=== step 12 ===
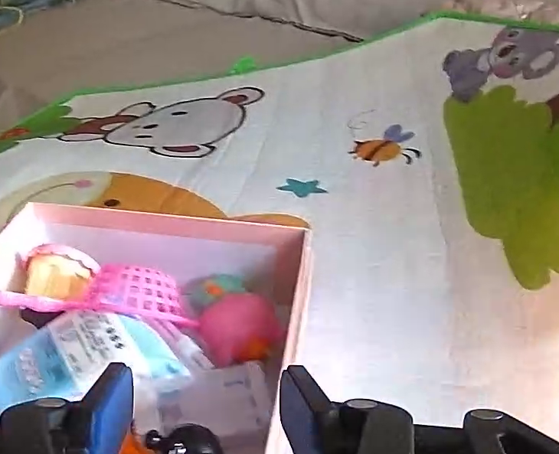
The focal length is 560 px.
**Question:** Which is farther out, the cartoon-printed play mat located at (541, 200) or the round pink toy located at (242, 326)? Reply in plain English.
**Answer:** It's the cartoon-printed play mat.

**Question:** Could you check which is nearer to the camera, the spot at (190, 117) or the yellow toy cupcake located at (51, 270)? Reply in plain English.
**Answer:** The yellow toy cupcake located at (51, 270) sits closer.

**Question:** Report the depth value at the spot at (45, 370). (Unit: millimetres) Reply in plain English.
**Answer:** Roughly 268 mm from the viewpoint.

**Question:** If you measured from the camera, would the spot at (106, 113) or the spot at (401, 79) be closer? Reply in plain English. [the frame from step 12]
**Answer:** The nearer one is the spot at (401, 79).

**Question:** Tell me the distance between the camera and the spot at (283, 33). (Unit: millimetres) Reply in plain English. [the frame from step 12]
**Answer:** Maybe 1195 mm.

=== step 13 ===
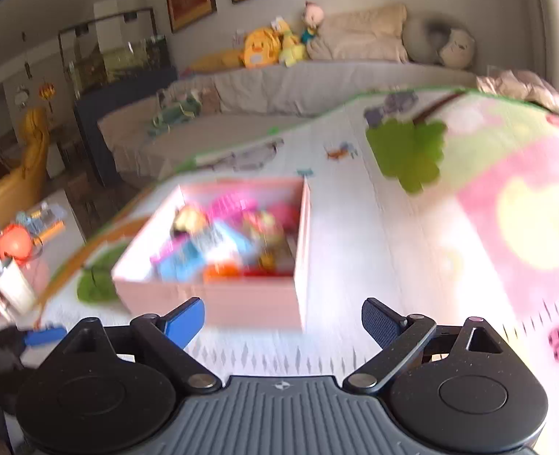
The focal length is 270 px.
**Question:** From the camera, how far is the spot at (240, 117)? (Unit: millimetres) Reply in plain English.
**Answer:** 1434 mm, roughly.

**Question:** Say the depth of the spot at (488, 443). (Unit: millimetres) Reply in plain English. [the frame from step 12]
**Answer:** 81 mm from the camera.

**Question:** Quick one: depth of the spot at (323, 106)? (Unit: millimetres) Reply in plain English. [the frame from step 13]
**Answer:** Its depth is about 1164 mm.

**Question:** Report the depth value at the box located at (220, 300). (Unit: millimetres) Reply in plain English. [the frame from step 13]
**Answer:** The depth is 225 mm.

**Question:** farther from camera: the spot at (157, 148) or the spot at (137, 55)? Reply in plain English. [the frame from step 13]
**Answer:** That's the spot at (137, 55).

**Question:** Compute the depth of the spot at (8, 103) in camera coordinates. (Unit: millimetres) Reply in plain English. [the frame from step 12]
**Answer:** Somewhere near 1059 mm.

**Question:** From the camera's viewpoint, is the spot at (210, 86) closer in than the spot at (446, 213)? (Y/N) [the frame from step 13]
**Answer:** N.

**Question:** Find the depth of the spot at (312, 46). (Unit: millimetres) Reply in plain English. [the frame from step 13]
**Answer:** The camera is 1058 mm from the spot at (312, 46).

